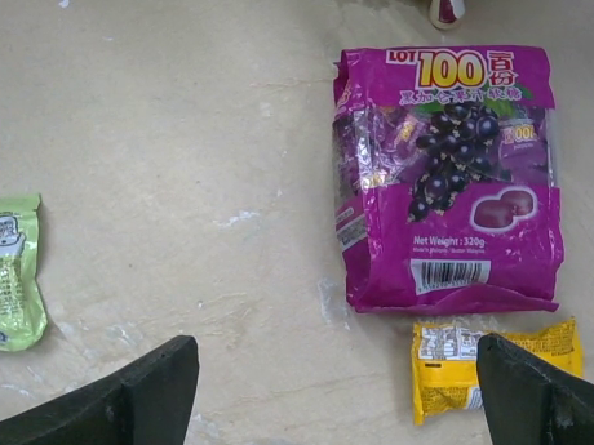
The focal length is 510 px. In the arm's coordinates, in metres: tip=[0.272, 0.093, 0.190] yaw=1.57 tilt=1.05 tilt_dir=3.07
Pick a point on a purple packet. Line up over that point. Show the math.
Purple packet: at (448, 218)
Where the gripper would land: (305, 358)
Offset right in the picture ≈ 0.081 m
Offset up in the picture ≈ 0.080 m
Picture right, in the arm's axes = (cos(yaw), sin(yaw)) = (cos(1.57), sin(1.57)) = (0.001, 1.000)
Picture up, in the arm's axes = (-sin(yaw), cos(yaw)) = (-1.000, 0.001)
Move = offset right × picture right + offset up × picture up = 0.081 × (0.001, 1.000) + 0.080 × (-1.000, 0.001) = (-0.080, 0.081) m
New position = tip + move = (0.272, 0.093) + (-0.080, 0.081) = (0.192, 0.174) m
Length of the move = √((-0.080)² + 0.081²) = 0.114 m
Already lined up (within 0.02 m)? 0.114 ≥ 0.02, so no
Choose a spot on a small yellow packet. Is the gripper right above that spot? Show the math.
Small yellow packet: at (444, 347)
Where the gripper would land: (305, 358)
Offset right in the picture ≈ 0.085 m
Offset up in the picture ≈ 0.006 m
Picture right, in the arm's axes = (cos(yaw), sin(yaw)) = (cos(1.57), sin(1.57)) = (0.001, 1.000)
Picture up, in the arm's axes = (-sin(yaw), cos(yaw)) = (-1.000, 0.001)
Move = offset right × picture right + offset up × picture up = 0.085 × (0.001, 1.000) + 0.006 × (-1.000, 0.001) = (-0.006, 0.085) m
New position = tip + move = (0.272, 0.093) + (-0.006, 0.085) = (0.266, 0.178) m
Length of the move = √((-0.006)² + 0.085²) = 0.085 m
Lined up (within 0.02 m)? 0.085 ≥ 0.02, so no
